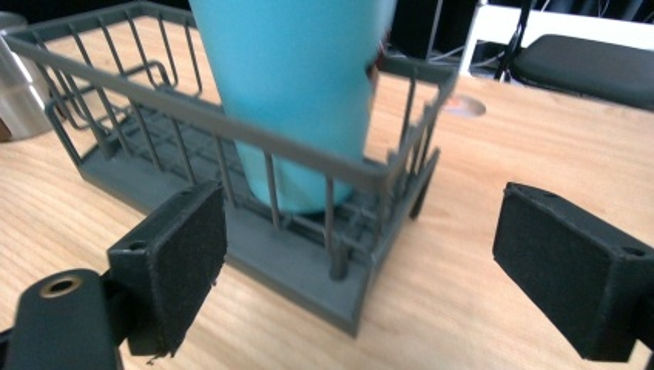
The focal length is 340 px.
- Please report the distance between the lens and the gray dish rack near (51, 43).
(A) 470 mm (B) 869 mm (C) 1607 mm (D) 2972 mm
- (A)
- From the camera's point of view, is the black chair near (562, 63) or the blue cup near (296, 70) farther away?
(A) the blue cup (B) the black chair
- (B)
